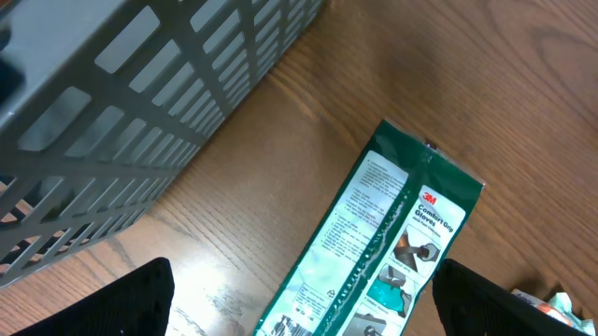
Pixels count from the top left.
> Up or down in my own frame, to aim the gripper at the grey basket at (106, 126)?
up
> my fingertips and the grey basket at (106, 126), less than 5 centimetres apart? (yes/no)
no
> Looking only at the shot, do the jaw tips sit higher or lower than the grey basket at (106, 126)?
lower
